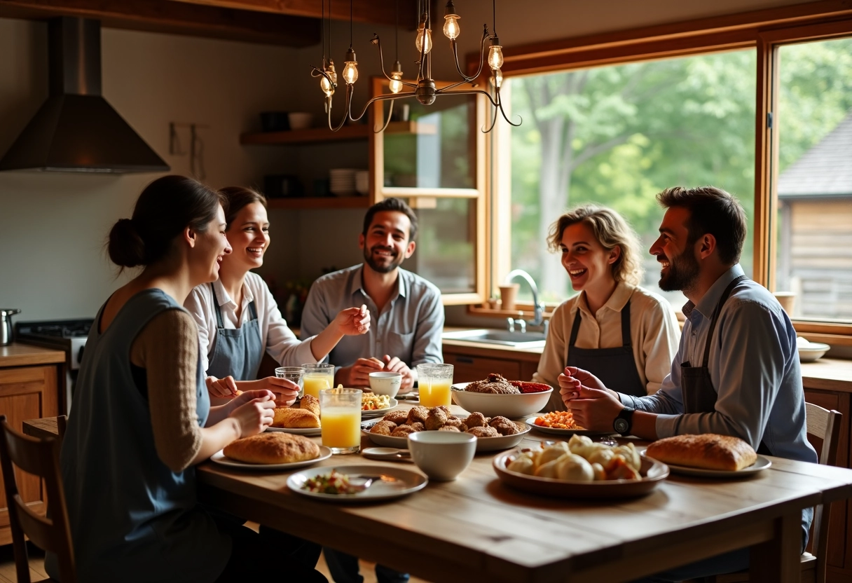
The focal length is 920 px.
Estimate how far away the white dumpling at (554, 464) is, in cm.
176.5
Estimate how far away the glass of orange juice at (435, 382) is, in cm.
262.3
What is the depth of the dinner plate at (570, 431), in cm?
229.3
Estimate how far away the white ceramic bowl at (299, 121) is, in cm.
537.9
